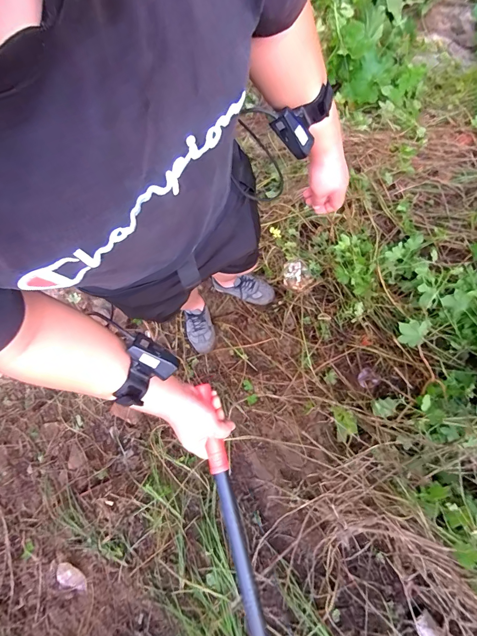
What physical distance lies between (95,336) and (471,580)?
83.4 cm

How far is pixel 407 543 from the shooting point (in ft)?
2.160

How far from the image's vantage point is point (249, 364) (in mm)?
1207

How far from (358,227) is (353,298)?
0.992 ft

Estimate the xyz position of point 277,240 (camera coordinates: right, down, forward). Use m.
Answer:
(0.148, -0.295, 1.290)

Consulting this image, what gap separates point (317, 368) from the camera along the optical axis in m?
1.114

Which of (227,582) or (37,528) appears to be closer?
(227,582)

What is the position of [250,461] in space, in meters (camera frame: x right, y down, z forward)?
(0.038, 0.454, 1.067)

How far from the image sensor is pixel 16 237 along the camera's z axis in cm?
20.8

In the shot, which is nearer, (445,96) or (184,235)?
(184,235)

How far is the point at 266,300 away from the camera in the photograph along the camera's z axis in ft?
4.240

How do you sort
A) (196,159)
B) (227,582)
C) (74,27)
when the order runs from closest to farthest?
(74,27)
(196,159)
(227,582)

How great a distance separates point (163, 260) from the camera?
39.3cm

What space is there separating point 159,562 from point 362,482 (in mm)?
659

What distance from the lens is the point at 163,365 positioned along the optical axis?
1.478 feet

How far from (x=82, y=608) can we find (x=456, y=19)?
9.548 ft

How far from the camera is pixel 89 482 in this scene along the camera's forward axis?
1.145 metres

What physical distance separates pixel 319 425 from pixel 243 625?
0.538 m

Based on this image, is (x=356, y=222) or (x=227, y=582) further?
(x=356, y=222)

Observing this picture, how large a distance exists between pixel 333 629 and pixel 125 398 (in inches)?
32.49

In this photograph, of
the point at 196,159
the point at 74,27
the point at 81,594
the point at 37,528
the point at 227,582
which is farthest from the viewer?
the point at 37,528

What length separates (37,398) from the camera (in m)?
1.403

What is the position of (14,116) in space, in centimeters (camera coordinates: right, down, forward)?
(-11.1, -10.0, 16.8)
